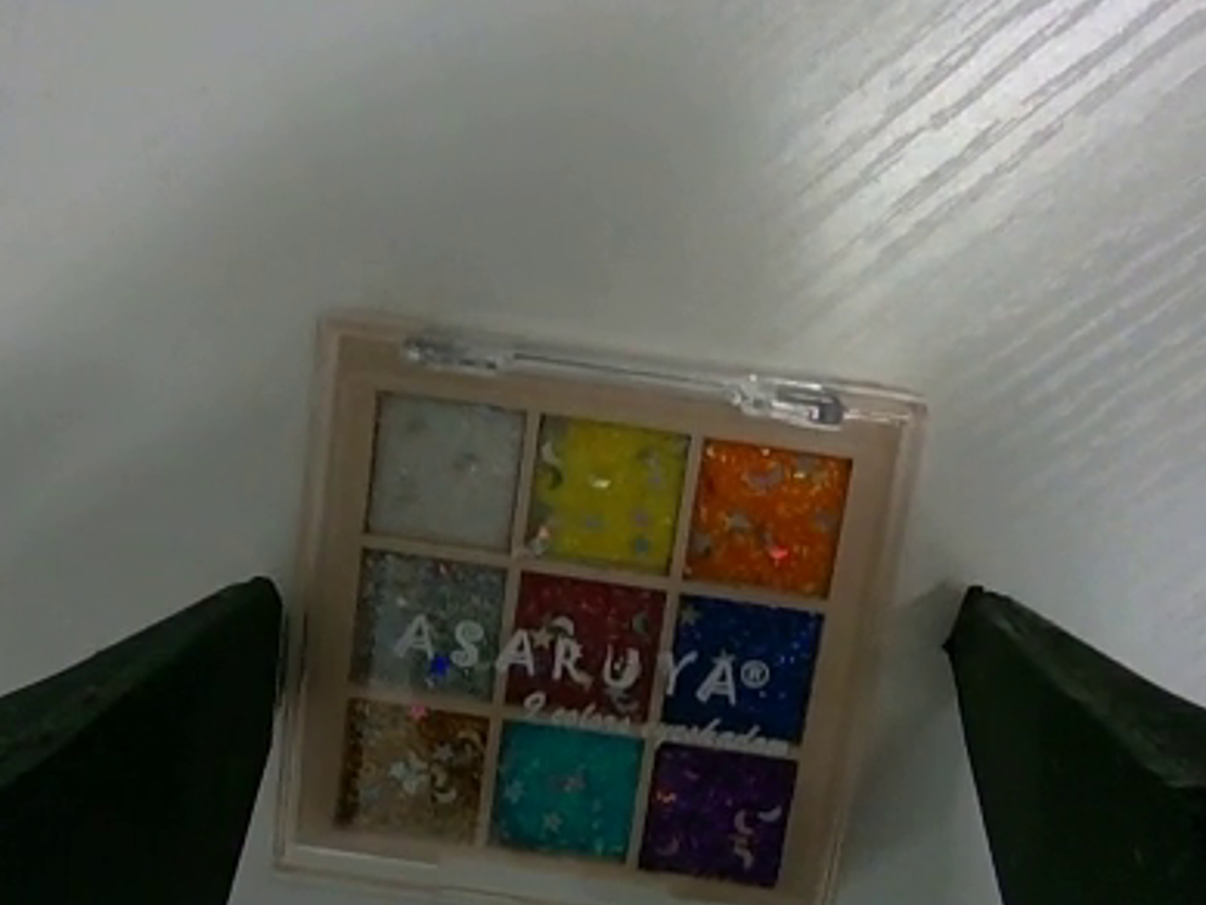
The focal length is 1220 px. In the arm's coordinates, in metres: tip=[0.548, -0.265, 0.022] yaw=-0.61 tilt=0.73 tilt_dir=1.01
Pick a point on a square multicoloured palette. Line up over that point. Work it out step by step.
Square multicoloured palette: pixel (603, 627)
Going straight down, the gripper lands at: (616, 611)
Offset right in the picture ≈ -0.001 m
Offset up in the picture ≈ -0.002 m
Picture right, in the arm's axes = (cos(yaw), sin(yaw)) = (cos(-0.61), sin(-0.61)) = (0.820, -0.573)
Picture up, in the arm's axes = (-sin(yaw), cos(yaw)) = (0.573, 0.820)
Move = offset right × picture right + offset up × picture up = -0.001 × (0.820, -0.573) + (-0.002) × (0.573, 0.820) = (-0.002, -0.001) m
New position = tip + move = (0.548, -0.265) + (-0.002, -0.001) = (0.546, -0.266) m
Distance to move = √((-0.002)² + (-0.001)²) = 0.002 m
Lined up before the move (within 0.02 m)? 0.002 < 0.02, so yes
